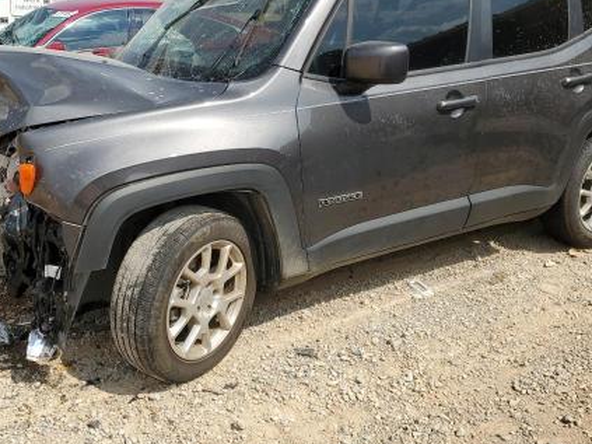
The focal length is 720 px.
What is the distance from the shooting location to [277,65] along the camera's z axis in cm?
340

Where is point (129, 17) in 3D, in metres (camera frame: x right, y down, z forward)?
(-1.95, -2.39, 8.19)

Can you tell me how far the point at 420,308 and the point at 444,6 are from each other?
1.70m

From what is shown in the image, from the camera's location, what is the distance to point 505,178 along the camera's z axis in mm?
4336

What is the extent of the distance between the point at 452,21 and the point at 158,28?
1.69 m

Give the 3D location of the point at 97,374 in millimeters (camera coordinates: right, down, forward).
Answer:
(-948, 727, 3399)

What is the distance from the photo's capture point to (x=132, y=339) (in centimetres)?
306

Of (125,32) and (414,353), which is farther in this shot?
(125,32)

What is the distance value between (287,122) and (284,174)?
245 millimetres

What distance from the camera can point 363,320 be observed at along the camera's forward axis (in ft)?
13.1

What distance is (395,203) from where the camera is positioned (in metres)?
3.84

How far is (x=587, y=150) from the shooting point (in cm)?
477

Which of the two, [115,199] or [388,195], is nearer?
[115,199]

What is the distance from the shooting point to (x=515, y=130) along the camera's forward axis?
4251 millimetres

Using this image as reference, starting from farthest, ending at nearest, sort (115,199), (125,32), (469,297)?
1. (125,32)
2. (469,297)
3. (115,199)

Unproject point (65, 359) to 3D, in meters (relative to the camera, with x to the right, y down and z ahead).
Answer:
(-1.14, 0.68, 3.51)

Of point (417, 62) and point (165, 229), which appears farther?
point (417, 62)

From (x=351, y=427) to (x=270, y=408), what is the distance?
37cm

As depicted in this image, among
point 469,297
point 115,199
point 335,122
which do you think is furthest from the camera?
point 469,297

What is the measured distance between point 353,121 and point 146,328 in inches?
56.0

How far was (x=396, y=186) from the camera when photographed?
150 inches

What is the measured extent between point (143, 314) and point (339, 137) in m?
1.27

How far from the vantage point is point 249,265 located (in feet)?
11.2
